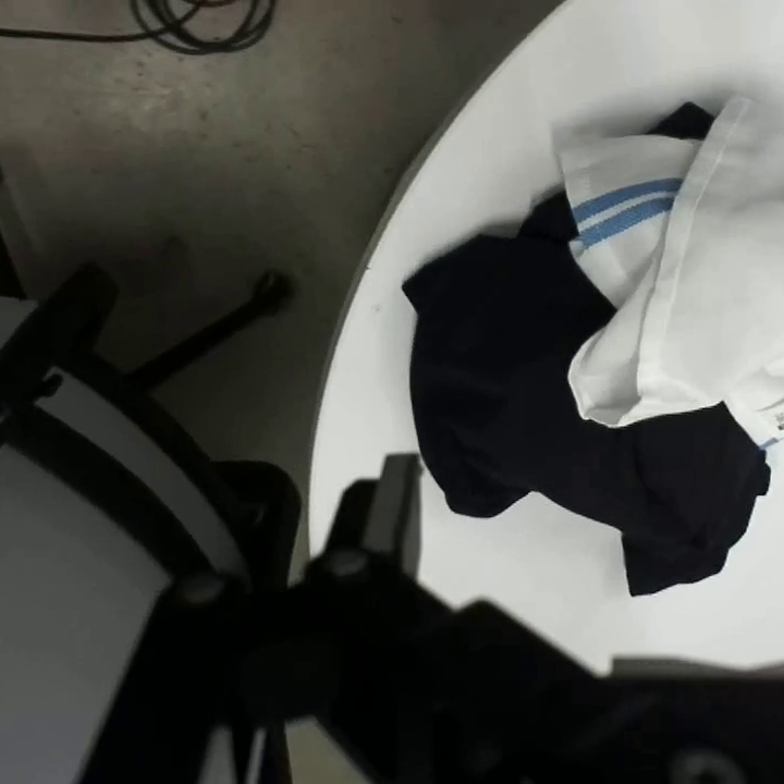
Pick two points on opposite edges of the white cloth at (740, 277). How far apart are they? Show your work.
True span ≈ 16.9 cm
Edge pixels: (726, 403), (761, 104)
Span in the image = √((761 - 726)² + (403 - 104)²) = 301 px
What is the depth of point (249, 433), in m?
1.224
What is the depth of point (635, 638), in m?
0.662
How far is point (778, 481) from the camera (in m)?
0.639
